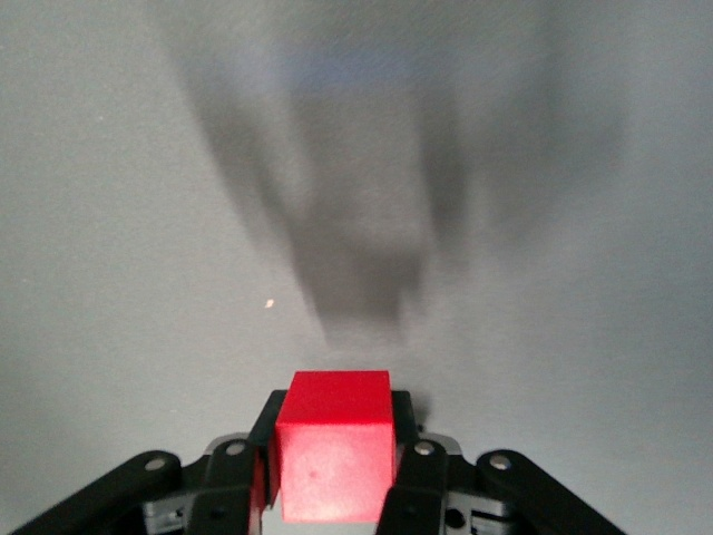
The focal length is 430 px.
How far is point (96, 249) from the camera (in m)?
0.171
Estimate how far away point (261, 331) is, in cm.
18.9
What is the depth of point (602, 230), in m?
0.156
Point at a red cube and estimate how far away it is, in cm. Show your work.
Position in the image: (335, 420)
Edges: (277, 446), (394, 446)
Size in the image = 394 − 277 = 117 px
Actual size ≈ 3.4 cm
Depth = focal length × actual size ÷ size in the image = 430 × 3.4 ÷ 117 = 12.5 cm
